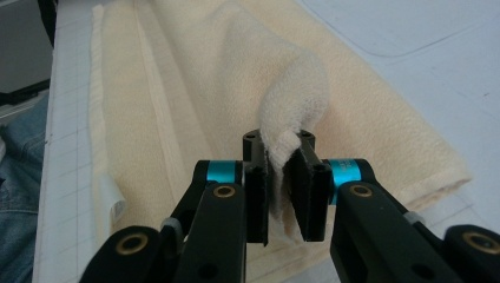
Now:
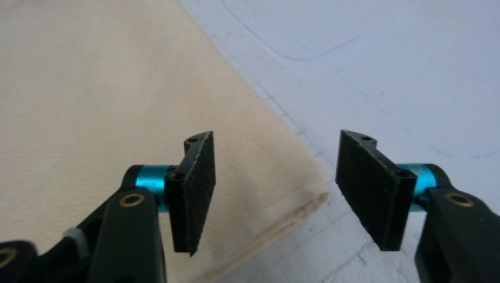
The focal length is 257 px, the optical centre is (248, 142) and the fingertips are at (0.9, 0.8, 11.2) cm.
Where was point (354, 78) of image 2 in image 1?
[450, 77]
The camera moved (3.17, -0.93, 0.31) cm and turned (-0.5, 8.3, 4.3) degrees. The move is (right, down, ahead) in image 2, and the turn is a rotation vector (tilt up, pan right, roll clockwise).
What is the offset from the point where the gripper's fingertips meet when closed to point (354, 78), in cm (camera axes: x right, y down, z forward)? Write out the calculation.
In image 1: (450, 77)
Lens distortion: small
Corrected for the turn = (450, 77) rotated by (0.5, -8.3, -4.3) degrees = (391, 68)
Shift in x = 391 - 354 = 37 px
Pixels from centre = 391 - 248 = 143 px
Depth = (focal length * move right - pixels from centre * move ahead) / shift = (257 * 3.17 - 143 * 0.31) / 37 = (814.69 - 44.33) / 37 = 770.36 / 37 = 20.8 cm
Right of the camera = (x - centre x) * depth / focal length = (354 - 248) * 20.8 / 257 = 8.6 cm
Down from the camera = (y - centre y) * depth / focal length = (78 - 142) * 20.8 / 257 = -5.2 cm
From the fingertips = (right, down, depth) - fingertips = (8.6, -5.2, 20.8) - (0.9, 0.8, 11.2) = (7.7, -6.0, 9.6) cm
Between the fingers? no
